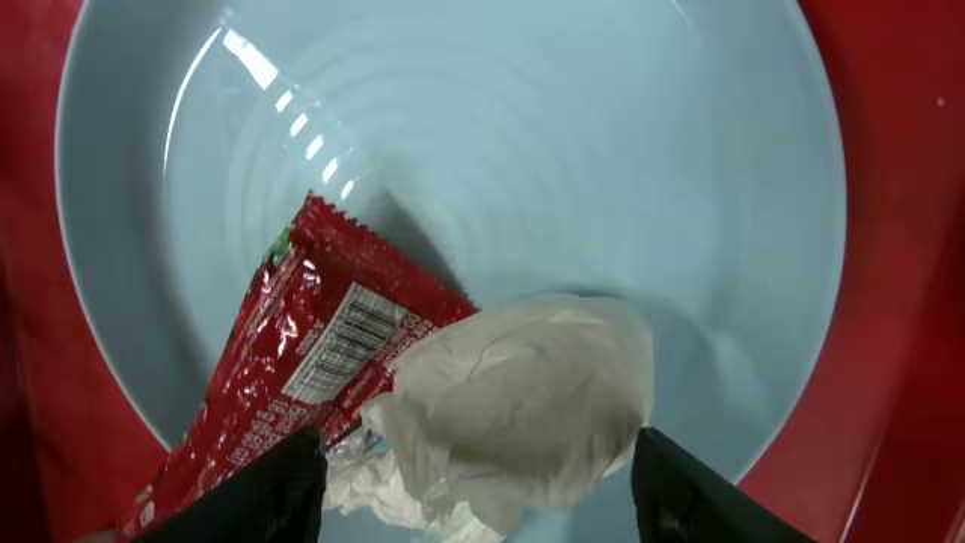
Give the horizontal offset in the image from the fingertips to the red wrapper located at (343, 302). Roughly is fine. 3 cm left
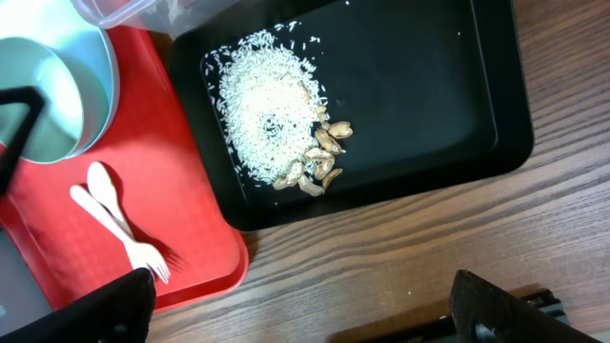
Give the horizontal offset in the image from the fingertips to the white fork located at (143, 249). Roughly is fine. 19 cm left
